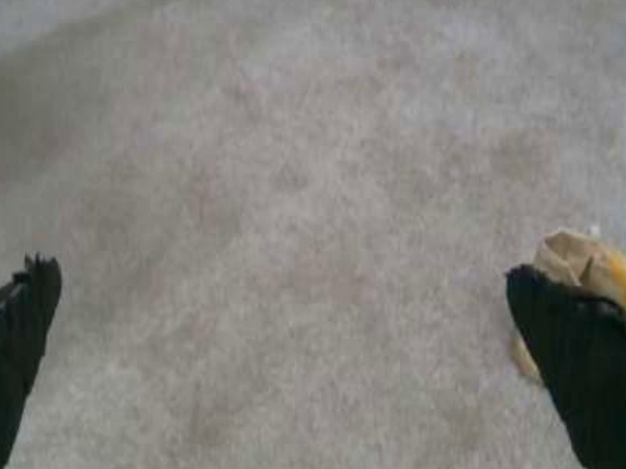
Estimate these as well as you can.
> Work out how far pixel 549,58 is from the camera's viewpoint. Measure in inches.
29.2
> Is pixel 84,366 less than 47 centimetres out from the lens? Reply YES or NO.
YES.
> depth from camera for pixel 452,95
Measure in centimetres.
65.1
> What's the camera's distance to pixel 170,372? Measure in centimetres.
36.8
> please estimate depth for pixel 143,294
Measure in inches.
16.0
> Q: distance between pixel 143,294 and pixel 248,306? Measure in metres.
0.083
